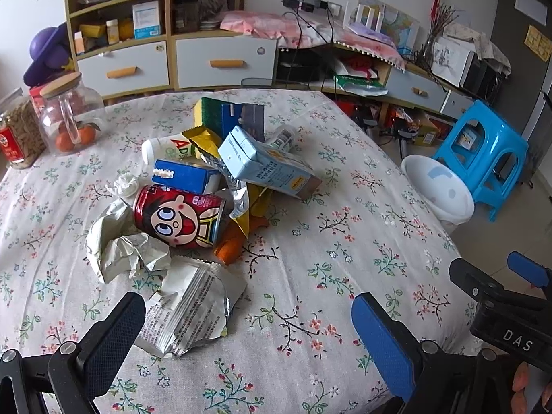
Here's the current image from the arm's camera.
Prompt: Does the red cartoon can at (182, 218) measure less than 0.03 meters from side to side?
Response: no

Prompt: I want to know how far the white wrapper at (117, 249) is from the camera. [m] Number only.
Response: 0.175

Prompt: From this vantage point, how far off is the red cartoon can at (182, 218), in m? Number only.
Response: 0.203

